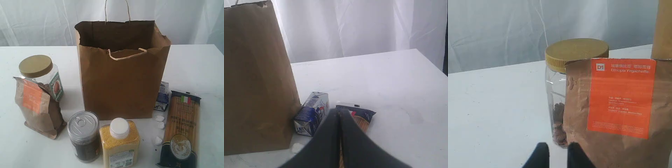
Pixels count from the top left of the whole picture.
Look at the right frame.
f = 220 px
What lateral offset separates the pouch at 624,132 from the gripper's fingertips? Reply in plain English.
Seen from the wrist camera, the pouch at 624,132 is offset from the fingertips by 7.5 cm right.
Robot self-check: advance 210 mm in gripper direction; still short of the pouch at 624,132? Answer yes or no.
no
